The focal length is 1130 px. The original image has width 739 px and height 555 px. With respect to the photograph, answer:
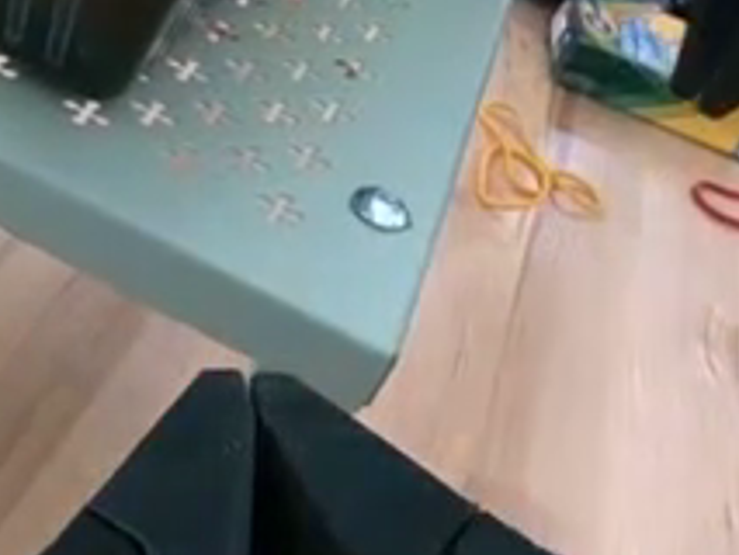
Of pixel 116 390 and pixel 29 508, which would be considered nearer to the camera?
pixel 29 508

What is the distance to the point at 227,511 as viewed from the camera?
7.5cm

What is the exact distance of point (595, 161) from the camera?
54.4 cm

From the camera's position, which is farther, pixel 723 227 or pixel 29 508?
pixel 723 227

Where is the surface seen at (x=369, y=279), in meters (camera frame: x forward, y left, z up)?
(0.165, 0.001, 0.000)

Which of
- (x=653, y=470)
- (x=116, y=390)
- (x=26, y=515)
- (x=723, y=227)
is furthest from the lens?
(x=723, y=227)

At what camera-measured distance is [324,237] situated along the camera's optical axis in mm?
167

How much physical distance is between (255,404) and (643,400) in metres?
0.350

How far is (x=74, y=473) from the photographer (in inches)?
11.85

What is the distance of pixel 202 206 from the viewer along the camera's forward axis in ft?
0.527

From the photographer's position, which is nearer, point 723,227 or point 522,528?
point 522,528

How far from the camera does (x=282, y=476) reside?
0.085m

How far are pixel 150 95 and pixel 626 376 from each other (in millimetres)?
299

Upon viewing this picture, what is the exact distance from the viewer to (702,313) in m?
0.487

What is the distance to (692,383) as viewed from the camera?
45.0 cm

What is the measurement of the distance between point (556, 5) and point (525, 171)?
0.601 feet

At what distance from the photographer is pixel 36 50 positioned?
0.158 metres

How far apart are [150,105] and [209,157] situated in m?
0.013

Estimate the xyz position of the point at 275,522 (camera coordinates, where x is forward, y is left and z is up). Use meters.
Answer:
(0.087, 0.008, -0.019)

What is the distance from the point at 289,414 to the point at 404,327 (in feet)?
0.228

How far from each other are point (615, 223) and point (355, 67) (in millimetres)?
325

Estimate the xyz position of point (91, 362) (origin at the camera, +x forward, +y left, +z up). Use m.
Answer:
(0.331, 0.084, -0.026)

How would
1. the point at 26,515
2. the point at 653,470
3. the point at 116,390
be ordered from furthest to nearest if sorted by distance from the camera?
the point at 653,470, the point at 116,390, the point at 26,515
